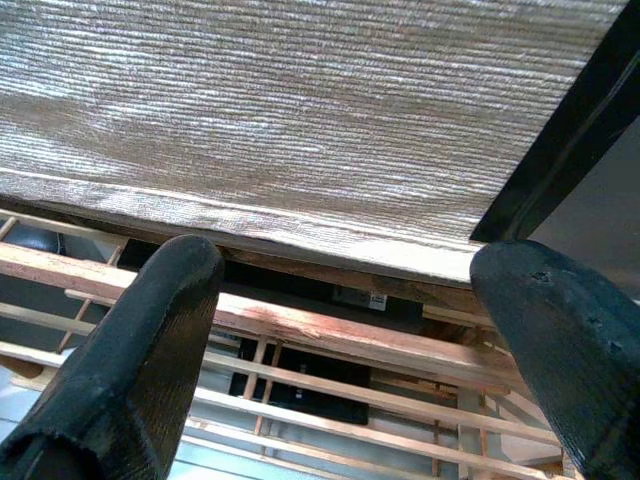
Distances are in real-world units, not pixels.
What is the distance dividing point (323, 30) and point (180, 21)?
30mm

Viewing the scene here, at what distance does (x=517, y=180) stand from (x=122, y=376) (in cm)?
9.3

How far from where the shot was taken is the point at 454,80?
0.259ft

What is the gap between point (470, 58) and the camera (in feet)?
0.247

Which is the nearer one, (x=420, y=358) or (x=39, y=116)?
(x=39, y=116)

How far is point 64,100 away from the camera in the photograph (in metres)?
0.106

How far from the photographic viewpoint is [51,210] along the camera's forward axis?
17.4 centimetres

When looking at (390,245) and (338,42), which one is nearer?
(338,42)

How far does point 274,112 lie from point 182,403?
0.214 feet

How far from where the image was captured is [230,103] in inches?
3.75

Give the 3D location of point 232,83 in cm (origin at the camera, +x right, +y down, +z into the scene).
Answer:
(-2.0, -3.4, 9.1)

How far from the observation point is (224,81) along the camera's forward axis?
91 mm

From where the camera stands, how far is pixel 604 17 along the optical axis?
66 millimetres

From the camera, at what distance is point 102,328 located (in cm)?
6.3

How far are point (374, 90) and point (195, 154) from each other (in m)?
0.054

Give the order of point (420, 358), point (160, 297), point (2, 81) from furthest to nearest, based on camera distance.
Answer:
point (420, 358) > point (2, 81) > point (160, 297)

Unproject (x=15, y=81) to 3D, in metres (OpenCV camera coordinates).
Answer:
(-0.079, -0.040, 0.105)

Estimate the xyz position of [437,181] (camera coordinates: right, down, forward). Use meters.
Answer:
(0.030, -0.013, 0.101)

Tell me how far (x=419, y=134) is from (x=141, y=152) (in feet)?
0.259

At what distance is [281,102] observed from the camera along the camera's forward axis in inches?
3.64

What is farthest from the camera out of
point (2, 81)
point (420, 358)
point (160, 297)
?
point (420, 358)

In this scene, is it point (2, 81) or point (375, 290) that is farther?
point (375, 290)

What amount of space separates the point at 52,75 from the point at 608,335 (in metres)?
0.130
